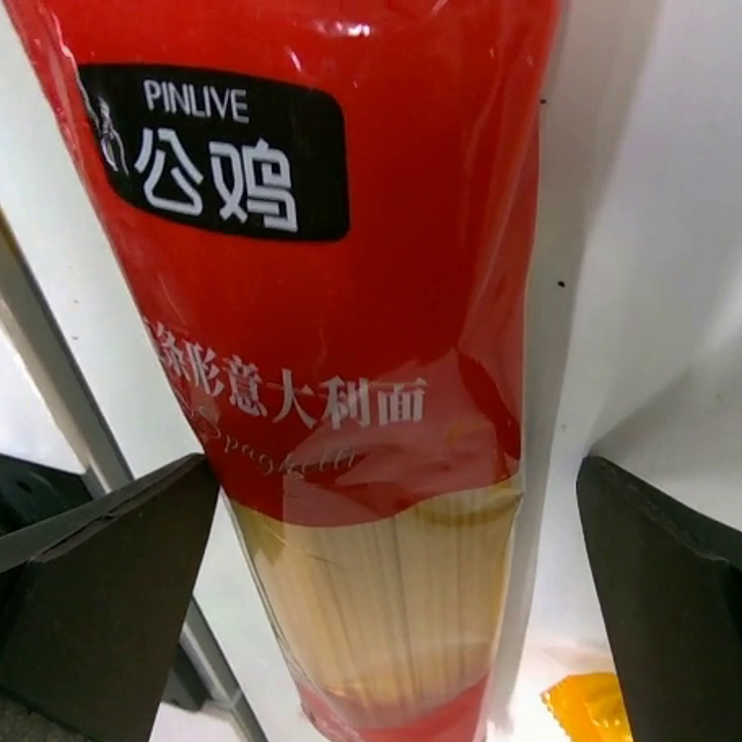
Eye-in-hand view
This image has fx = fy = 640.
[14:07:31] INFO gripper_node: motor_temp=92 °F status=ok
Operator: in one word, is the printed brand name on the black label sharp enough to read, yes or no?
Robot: yes
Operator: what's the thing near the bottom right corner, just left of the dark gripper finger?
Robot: a shiny yellow-orange wrapper
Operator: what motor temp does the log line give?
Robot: the log gives a motor temp of 92 °F.
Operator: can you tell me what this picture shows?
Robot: a red pack of pinlive spaghetti with a clear window lies on a white surface between two dark gripper fingers, with a shiny yellow-orange wrapper near the bottom right.
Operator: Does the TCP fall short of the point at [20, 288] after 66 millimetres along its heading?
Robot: No.
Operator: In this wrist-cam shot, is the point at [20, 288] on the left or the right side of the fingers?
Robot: Left.
